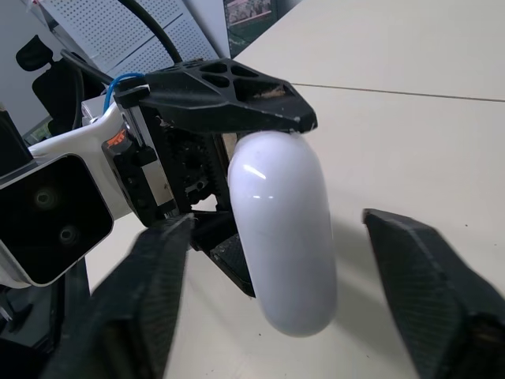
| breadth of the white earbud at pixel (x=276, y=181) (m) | 0.02 |
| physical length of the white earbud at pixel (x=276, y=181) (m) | 0.05 |
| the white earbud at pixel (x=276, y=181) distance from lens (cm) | 7 |
